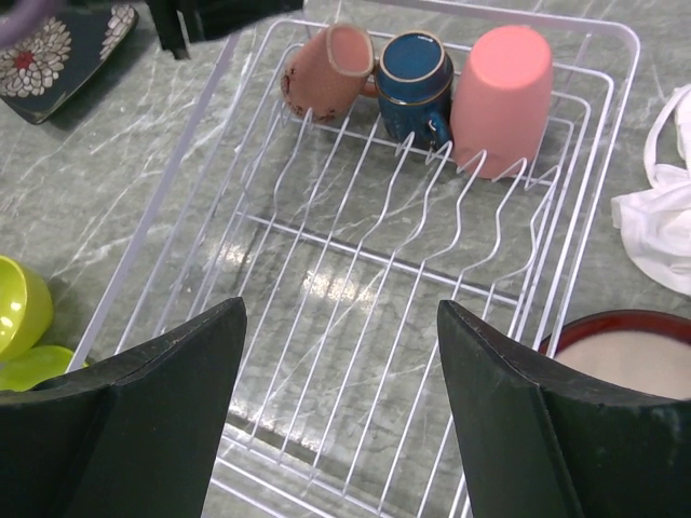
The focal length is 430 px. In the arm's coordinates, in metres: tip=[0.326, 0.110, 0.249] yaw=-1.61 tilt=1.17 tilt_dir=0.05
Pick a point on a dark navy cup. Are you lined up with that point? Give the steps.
Dark navy cup: at (414, 75)
Where the gripper would land if it went straight down: (409, 353)
Offset right in the picture ≈ 0.022 m
Offset up in the picture ≈ 0.200 m
Picture right, in the arm's axes = (cos(yaw), sin(yaw)) = (cos(-1.61), sin(-1.61)) = (-0.039, -0.999)
Picture up, in the arm's axes = (-sin(yaw), cos(yaw)) = (0.999, -0.039)
Move = offset right × picture right + offset up × picture up = 0.022 × (-0.039, -0.999) + 0.200 × (0.999, -0.039) = (0.199, -0.030) m
Target = tip + move = (0.326, 0.110) + (0.199, -0.030) = (0.525, 0.080) m
Distance to move = √(0.199² + (-0.030)²) = 0.201 m
Lined up (within 0.02 m)? 0.201 ≥ 0.02, so no
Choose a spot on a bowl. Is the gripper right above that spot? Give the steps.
Bowl: at (25, 296)
Where the gripper would land if it went straight down: (409, 353)
Offset right in the picture ≈ -0.359 m
Offset up in the picture ≈ 0.054 m
Picture right, in the arm's axes = (cos(yaw), sin(yaw)) = (cos(-1.61), sin(-1.61)) = (-0.039, -0.999)
Picture up, in the arm's axes = (-sin(yaw), cos(yaw)) = (0.999, -0.039)
Move = offset right × picture right + offset up × picture up = -0.359 × (-0.039, -0.999) + 0.054 × (0.999, -0.039) = (0.068, 0.357) m
Target = tip + move = (0.326, 0.110) + (0.068, 0.357) = (0.394, 0.467) m
Distance to move = √(0.068² + 0.357²) = 0.363 m
Lined up (within 0.02 m)? 0.363 ≥ 0.02, so no
